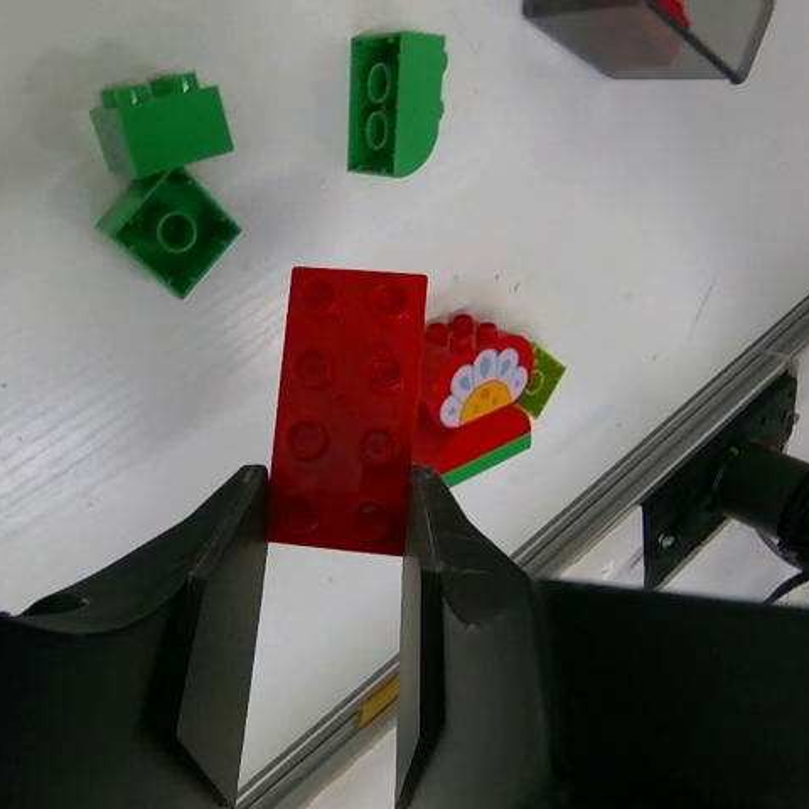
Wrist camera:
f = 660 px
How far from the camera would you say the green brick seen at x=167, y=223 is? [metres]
Looks like 0.212 m.

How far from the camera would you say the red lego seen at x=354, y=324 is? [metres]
Looks like 0.150 m.

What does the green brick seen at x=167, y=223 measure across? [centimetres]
I'd estimate 3.4 cm.

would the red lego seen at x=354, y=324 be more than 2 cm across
Yes

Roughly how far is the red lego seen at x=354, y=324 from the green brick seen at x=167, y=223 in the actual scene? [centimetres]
They're about 9.5 cm apart.

